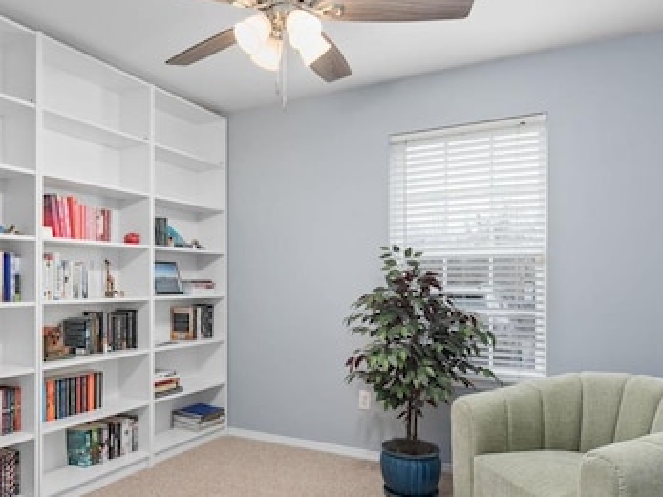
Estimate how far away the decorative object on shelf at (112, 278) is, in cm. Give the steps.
Opposite edges: (109, 259), (110, 298)
True size ≈ 23.9 cm
Apparent size = √((110 - 109)² + (298 - 259)²) = 39 px
Focal length ≈ 580 px
Distance from the camera = focal length × true size / apparent size = 580 × 23.9 / 39 = 355.4 cm
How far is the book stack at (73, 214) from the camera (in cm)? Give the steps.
Opposite edges: (42, 213), (113, 222)
True size ≈ 40.7 cm
Apparent size = √((113 - 42)² + (222 - 213)²) = 72 px
Distance from the camera = focal length × true size / apparent size = 580 × 40.7 / 72 = 327.9 cm
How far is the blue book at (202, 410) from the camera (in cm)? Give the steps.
Opposite edges: (176, 409), (224, 414)
True size ≈ 35.4 cm
Apparent size = √((224 - 176)² + (414 - 409)²) = 48 px
Distance from the camera = focal length × true size / apparent size = 580 × 35.4 / 48 = 427.8 cm
